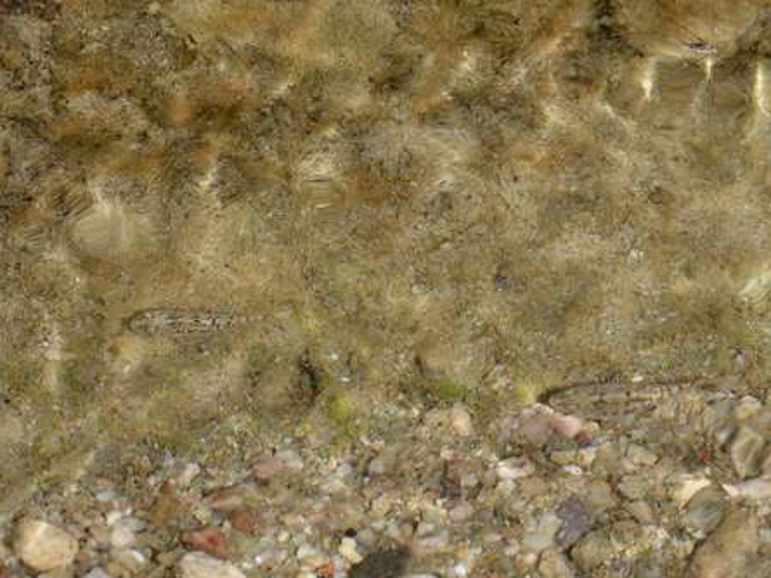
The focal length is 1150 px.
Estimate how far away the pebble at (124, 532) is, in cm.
315.0
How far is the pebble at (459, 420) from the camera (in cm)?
339.1
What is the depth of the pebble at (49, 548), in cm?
309.8
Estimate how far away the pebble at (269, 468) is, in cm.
330.0
